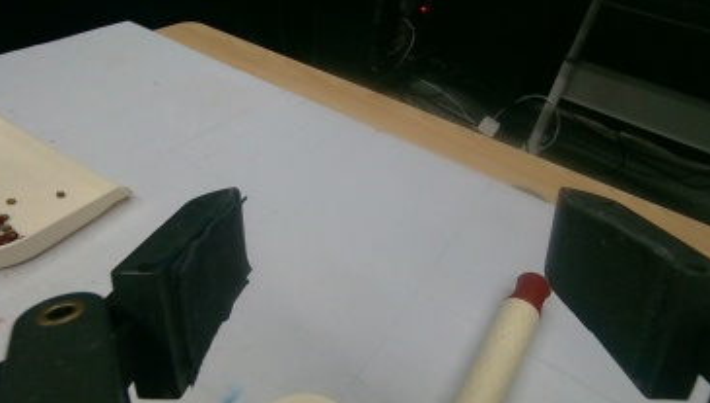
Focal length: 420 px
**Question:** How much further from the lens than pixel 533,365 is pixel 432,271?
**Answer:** 0.047 m.

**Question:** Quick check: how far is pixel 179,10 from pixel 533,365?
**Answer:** 1.272 m.

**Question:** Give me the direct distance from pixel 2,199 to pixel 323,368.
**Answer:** 0.259 m.

